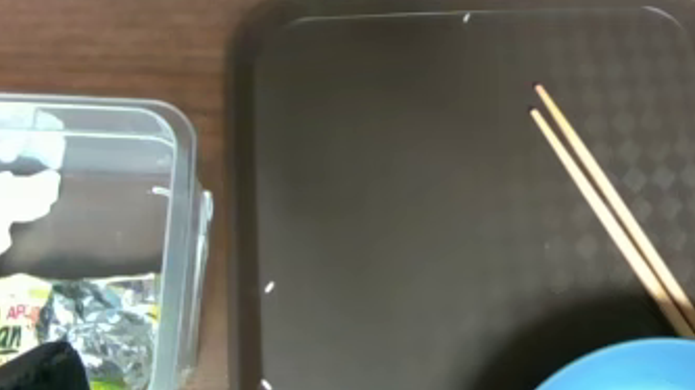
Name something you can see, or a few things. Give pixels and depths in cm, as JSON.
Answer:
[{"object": "serving tray", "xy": [364, 182], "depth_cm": 37.9}]

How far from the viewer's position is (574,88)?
0.391 m

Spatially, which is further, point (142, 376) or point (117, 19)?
point (117, 19)

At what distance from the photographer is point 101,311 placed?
1.136 ft

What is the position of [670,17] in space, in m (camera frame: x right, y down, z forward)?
(0.203, -0.111, 0.400)

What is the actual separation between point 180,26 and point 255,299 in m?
0.166

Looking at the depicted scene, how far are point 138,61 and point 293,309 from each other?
0.168 metres

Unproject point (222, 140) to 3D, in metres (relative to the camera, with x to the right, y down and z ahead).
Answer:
(-0.069, -0.031, 0.386)

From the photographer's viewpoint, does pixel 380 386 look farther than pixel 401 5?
No

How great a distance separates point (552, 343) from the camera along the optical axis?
36.0cm

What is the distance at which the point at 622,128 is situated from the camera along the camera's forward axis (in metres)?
0.386

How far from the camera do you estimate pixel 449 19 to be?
0.401m

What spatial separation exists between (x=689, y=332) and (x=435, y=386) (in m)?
0.142

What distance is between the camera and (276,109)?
1.276 feet

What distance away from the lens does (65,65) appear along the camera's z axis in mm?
397

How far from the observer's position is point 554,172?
0.380 metres

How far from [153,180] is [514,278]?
0.202 meters
